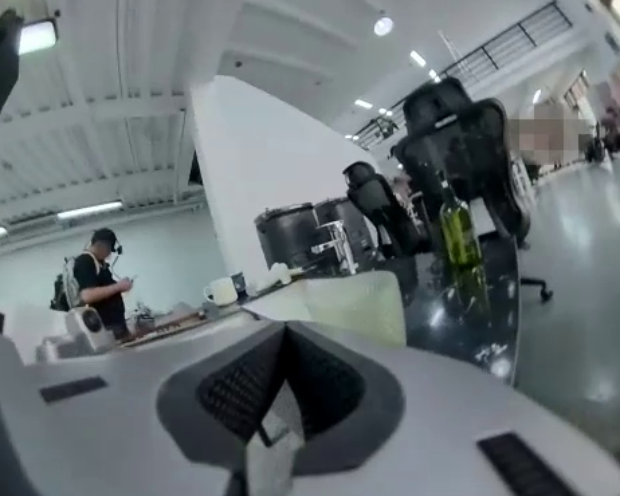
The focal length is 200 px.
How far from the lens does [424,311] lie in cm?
28.2

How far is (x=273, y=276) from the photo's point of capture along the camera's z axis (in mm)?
806

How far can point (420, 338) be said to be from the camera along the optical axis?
0.738ft

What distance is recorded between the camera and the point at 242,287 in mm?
817

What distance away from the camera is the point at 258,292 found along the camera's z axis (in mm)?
769

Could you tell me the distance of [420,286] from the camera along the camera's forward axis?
0.378 metres
